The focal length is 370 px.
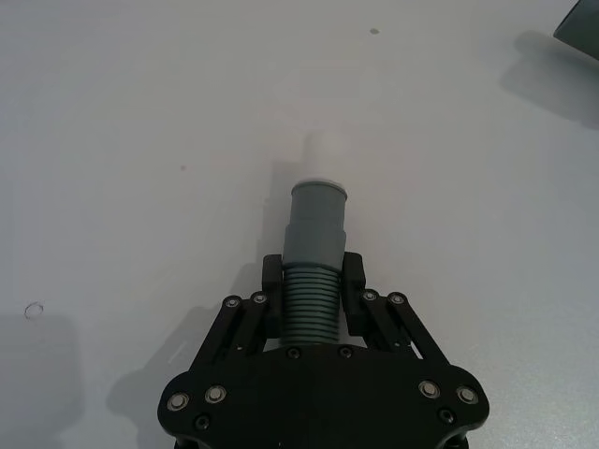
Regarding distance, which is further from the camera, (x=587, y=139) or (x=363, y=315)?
(x=587, y=139)

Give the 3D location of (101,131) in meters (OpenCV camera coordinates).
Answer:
(-0.087, -0.042, 0.162)

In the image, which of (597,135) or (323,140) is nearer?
(323,140)

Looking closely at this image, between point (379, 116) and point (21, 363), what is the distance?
0.19 meters

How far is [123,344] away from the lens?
0.13 metres

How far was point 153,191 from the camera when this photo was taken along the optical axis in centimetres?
15.5

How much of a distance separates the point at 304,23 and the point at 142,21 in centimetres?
9.1

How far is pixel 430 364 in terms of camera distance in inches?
4.28

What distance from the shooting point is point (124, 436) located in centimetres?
11.9

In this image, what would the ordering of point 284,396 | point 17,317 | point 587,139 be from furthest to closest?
point 587,139
point 17,317
point 284,396

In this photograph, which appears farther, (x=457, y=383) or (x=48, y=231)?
(x=48, y=231)

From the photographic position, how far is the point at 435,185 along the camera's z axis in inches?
7.12

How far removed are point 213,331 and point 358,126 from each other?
0.402 feet

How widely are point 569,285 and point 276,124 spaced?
0.16 meters

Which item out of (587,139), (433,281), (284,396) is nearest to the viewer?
(284,396)

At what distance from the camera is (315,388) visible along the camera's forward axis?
101 millimetres

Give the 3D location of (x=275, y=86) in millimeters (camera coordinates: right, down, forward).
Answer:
(-12, -73, 191)

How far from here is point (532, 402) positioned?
14.3 centimetres

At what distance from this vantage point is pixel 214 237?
15.1 centimetres

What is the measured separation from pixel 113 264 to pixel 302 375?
84 millimetres

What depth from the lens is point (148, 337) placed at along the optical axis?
0.13 meters

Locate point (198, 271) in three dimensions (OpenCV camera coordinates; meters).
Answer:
(-0.039, 0.018, 0.144)

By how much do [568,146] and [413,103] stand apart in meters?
0.10
